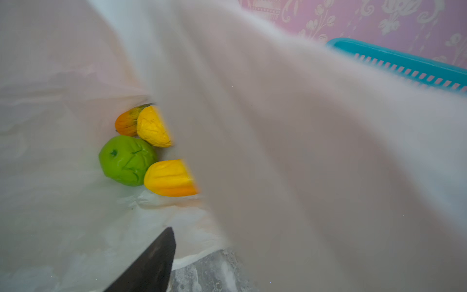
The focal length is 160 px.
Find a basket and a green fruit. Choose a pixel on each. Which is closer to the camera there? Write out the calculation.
Basket: at (425, 73), depth ≈ 27.7 cm
Green fruit: at (127, 155), depth ≈ 23.9 cm
Compare the depths: 23.9 < 27.7
Closer to the camera: green fruit
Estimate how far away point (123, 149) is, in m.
0.24
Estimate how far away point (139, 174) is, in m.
0.25
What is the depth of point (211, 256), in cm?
21.1
